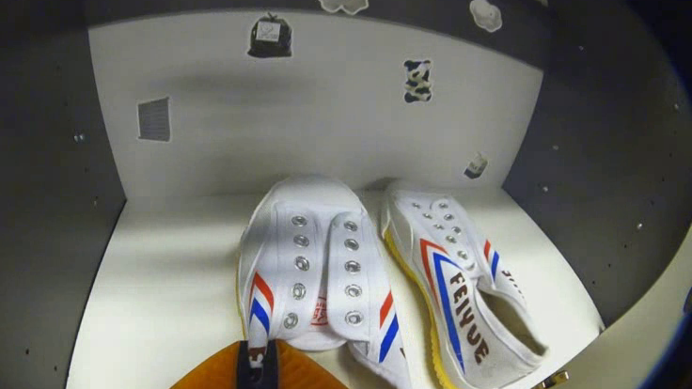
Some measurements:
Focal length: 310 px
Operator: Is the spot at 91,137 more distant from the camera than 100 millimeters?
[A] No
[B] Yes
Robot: B
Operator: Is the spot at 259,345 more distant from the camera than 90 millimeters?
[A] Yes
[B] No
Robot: A
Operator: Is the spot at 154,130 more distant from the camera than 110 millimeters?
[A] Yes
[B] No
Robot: A
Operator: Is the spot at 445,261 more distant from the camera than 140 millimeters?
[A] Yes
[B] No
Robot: A
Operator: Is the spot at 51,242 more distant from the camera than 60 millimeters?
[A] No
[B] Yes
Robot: B
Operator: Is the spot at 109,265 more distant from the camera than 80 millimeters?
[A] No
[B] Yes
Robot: B
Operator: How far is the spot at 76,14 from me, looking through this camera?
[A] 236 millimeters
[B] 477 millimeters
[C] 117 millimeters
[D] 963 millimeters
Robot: C
